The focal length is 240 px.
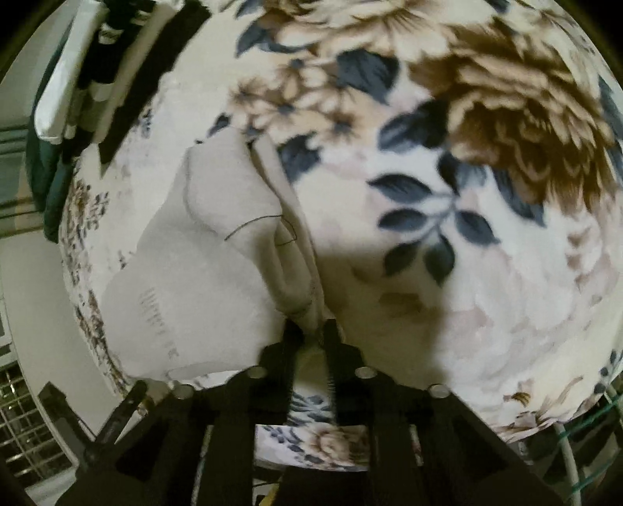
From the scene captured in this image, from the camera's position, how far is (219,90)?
6.72 inches

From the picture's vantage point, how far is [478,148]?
10.1 cm

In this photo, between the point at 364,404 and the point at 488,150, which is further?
the point at 488,150

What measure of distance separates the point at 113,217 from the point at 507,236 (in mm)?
501

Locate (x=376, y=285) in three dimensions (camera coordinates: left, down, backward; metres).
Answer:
(-0.042, 0.014, -0.146)

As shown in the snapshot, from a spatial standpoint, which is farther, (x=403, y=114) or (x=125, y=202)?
(x=125, y=202)

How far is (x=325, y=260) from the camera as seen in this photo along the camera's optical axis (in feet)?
0.519

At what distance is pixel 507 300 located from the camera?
0.358 ft

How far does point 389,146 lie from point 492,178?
2.60 inches

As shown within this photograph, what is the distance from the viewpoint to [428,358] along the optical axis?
140mm

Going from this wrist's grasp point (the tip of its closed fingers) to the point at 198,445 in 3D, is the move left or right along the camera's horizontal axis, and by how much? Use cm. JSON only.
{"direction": "left", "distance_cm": 3.5}

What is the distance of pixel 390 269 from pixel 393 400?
0.293 ft

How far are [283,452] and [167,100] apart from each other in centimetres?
52.1

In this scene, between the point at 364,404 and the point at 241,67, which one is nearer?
the point at 364,404

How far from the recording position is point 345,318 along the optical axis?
16.0 cm

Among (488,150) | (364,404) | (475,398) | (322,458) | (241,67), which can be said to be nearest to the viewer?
(364,404)

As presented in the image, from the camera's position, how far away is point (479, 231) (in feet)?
0.365

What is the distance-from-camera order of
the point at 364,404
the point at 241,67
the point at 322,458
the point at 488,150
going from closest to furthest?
the point at 364,404 < the point at 488,150 < the point at 241,67 < the point at 322,458

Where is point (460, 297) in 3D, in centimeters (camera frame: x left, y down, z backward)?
(-9.1, 2.0, -12.3)

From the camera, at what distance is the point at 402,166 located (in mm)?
125

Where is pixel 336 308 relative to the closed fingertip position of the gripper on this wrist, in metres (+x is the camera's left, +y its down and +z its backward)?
(-0.016, -0.006, -0.032)

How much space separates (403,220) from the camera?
13.1 cm

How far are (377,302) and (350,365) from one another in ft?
0.229

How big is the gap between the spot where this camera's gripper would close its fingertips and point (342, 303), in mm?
37

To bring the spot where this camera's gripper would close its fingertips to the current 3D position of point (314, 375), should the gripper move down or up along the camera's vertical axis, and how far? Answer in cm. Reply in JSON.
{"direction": "down", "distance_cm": 6.1}

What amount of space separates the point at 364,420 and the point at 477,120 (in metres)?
0.162

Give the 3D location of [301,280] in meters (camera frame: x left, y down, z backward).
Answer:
(0.005, 0.009, -0.134)
